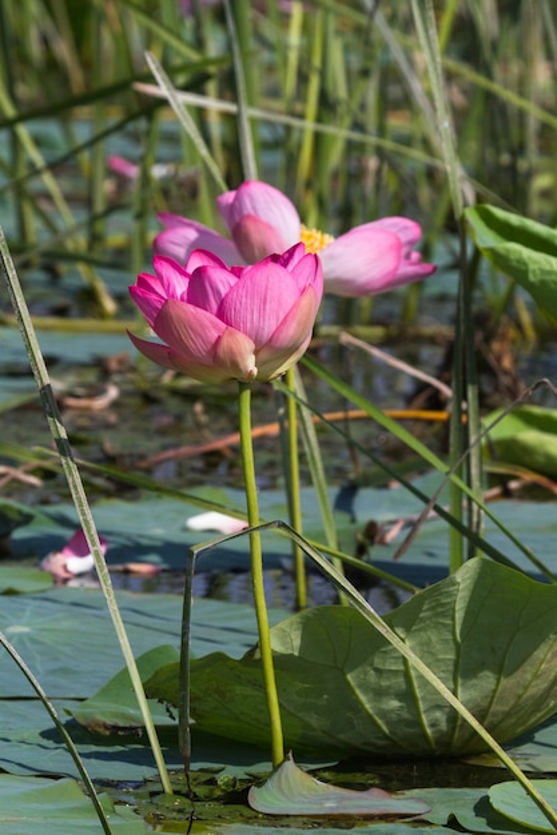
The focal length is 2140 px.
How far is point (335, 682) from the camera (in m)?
1.803
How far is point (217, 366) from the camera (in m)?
1.694
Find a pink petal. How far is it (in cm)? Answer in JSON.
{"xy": [178, 362], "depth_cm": 171.6}
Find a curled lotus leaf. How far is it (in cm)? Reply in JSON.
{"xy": [326, 798], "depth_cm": 171.1}
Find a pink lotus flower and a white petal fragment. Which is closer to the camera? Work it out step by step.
Pink lotus flower: pixel (283, 228), depth: about 212.7 cm
White petal fragment: pixel (215, 523), depth: about 261.9 cm
Depths: 212.7 < 261.9
Closer to the camera: pink lotus flower
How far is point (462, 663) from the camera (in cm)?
180.1
